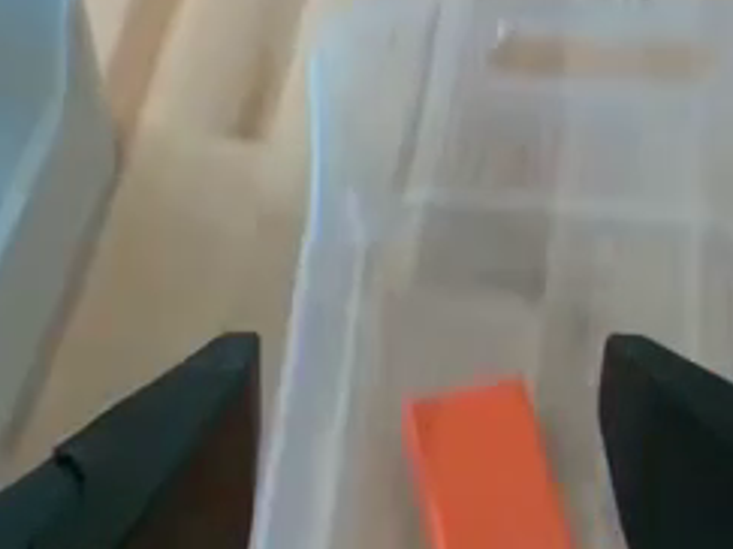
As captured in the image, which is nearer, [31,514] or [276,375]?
[31,514]

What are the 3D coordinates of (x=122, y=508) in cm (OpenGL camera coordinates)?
(-1.7, -1.6, -6.7)

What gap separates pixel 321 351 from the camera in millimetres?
275

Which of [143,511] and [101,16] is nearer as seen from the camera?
[143,511]

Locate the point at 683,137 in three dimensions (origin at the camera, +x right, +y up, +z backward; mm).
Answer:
(99, 43, -303)

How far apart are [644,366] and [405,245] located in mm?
194

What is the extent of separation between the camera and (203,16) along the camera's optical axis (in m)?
0.334

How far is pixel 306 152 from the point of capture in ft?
1.005

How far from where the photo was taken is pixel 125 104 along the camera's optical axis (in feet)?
1.044

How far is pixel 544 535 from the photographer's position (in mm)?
217

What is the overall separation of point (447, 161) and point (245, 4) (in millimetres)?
96

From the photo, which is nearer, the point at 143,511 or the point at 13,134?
the point at 143,511

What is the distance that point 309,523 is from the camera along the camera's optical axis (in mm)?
254

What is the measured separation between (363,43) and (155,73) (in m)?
0.070

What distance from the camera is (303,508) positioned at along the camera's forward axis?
0.256 meters

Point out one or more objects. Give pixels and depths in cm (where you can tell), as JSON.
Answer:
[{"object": "orange block", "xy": [496, 523], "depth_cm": 21.9}, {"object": "clear tray", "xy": [656, 179]}]

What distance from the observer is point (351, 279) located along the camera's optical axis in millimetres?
285

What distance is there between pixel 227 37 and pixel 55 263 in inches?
4.15
